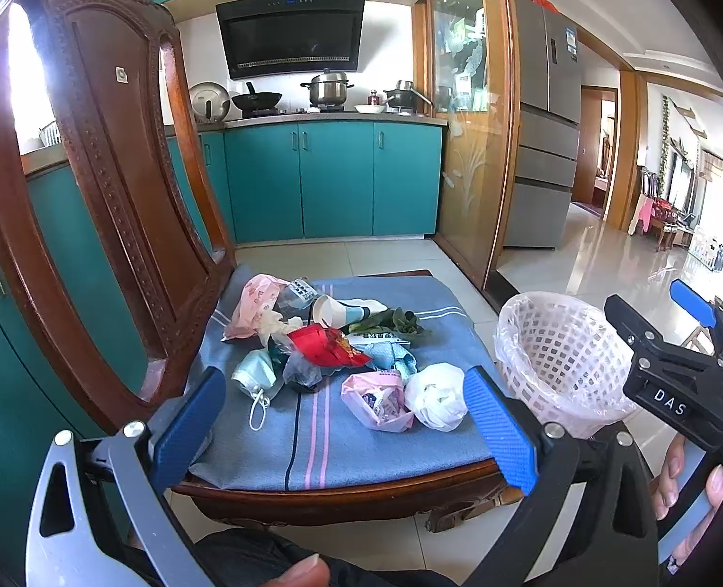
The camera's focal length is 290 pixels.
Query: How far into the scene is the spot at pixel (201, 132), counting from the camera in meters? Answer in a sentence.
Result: Its depth is about 1.01 meters.
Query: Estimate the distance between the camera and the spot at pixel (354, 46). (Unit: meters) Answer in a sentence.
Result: Its depth is about 1.42 meters.
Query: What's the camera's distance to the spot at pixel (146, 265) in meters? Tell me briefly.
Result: Depth: 0.24 meters.
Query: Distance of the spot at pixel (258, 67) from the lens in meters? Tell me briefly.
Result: Approximately 1.45 meters.
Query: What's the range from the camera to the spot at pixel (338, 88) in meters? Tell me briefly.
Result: Roughly 1.47 meters from the viewpoint.
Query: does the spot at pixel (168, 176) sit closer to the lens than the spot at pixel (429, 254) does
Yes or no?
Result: Yes.
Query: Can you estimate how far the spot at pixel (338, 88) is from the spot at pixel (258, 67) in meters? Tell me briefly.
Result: Around 0.62 meters.
